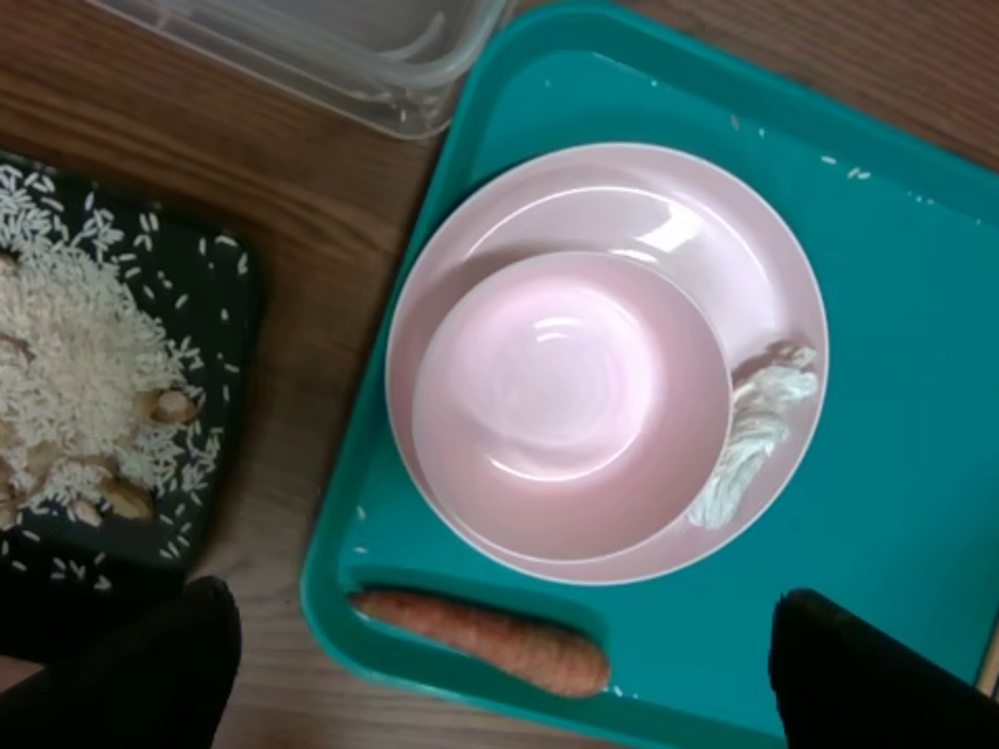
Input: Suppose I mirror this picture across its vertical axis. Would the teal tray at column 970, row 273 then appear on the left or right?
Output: Left
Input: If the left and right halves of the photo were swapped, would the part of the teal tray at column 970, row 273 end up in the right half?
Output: No
